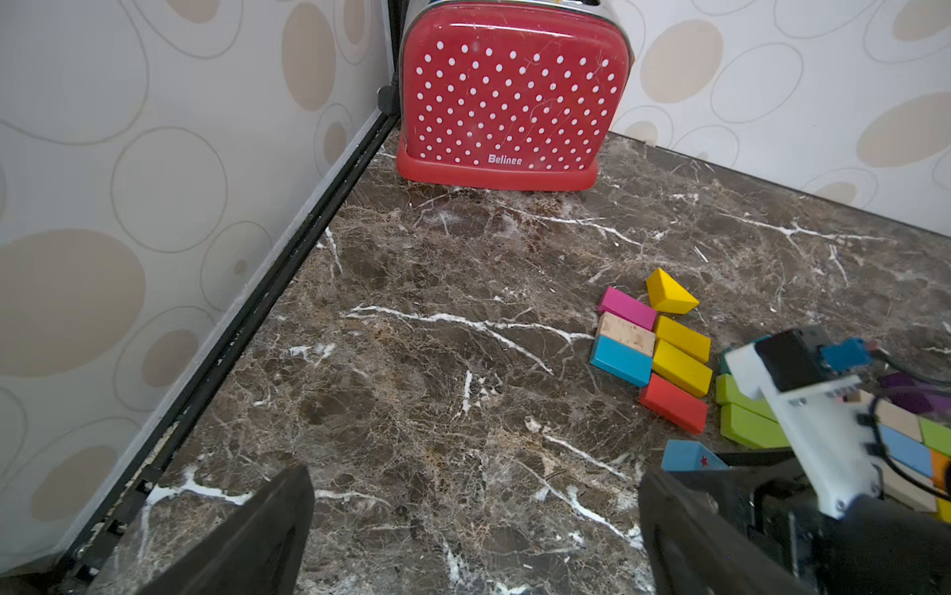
Operator: From the jaws, how far left or right is the pink block at [619, 302]? Report lengths in centimeters. Leave out the unit. Count right as positive.
Robot: +17.3
Operator: find the forward offset of the small blue block at [615, 358] from the fingertips along the approach axis
Report lengths in centimeters. Leave out the unit.
Robot: 22.8
Operator: The small blue block at [615, 358]: left or right of the hand?
Robot: right
